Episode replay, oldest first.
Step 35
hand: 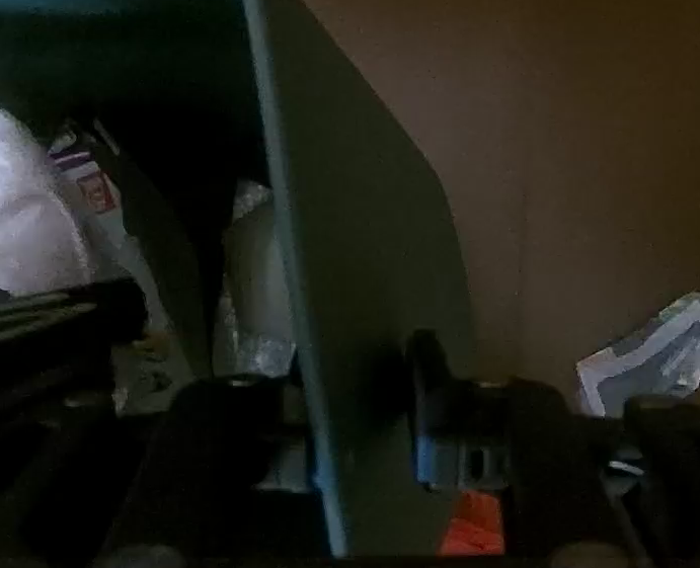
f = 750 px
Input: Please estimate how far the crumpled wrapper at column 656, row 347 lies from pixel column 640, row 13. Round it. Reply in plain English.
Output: I'd say 0.27 metres.
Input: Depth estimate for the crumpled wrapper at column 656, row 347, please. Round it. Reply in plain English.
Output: Roughly 0.55 metres.
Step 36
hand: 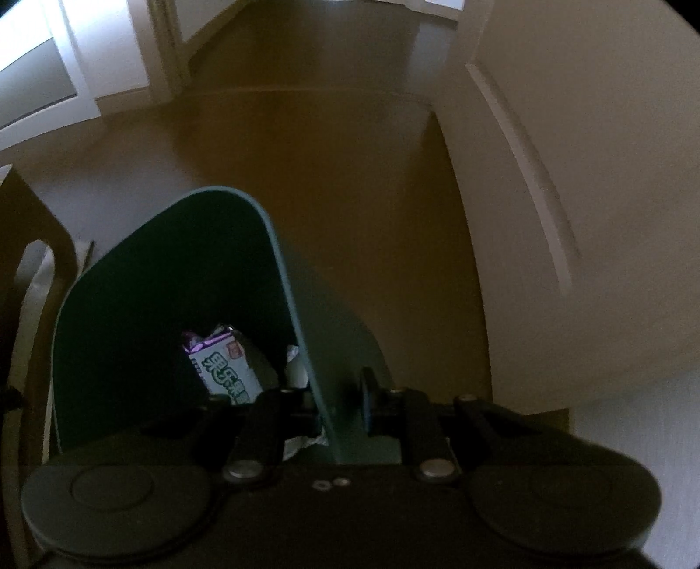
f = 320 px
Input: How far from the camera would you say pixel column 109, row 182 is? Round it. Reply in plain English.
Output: Pixel column 109, row 182 sits about 0.47 metres away.
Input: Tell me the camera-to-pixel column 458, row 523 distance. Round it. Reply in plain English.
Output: Looks like 0.04 metres.
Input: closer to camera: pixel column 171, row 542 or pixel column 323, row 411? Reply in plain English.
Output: Pixel column 171, row 542 is closer.
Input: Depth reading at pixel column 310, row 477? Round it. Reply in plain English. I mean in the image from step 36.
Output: The camera is 0.06 metres from pixel column 310, row 477.
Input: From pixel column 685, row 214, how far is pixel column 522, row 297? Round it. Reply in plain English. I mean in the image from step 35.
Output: I'd say 0.15 metres.
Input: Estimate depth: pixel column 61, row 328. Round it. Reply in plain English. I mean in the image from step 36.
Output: Approximately 0.16 metres.
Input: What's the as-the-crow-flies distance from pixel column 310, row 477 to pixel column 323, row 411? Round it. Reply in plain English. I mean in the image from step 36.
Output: They're about 0.04 metres apart.
